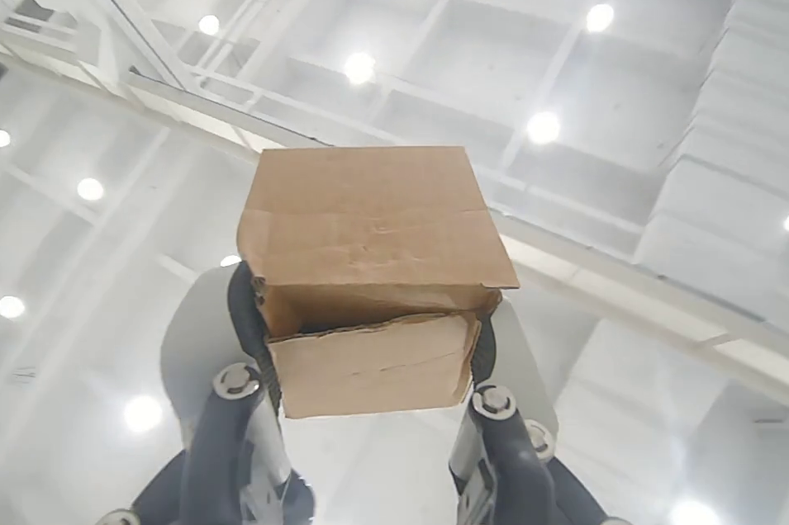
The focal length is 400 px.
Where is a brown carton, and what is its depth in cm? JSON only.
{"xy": [377, 257], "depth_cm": 11.4}
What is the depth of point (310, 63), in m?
6.35
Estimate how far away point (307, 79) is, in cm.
639.5
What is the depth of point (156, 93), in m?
5.98
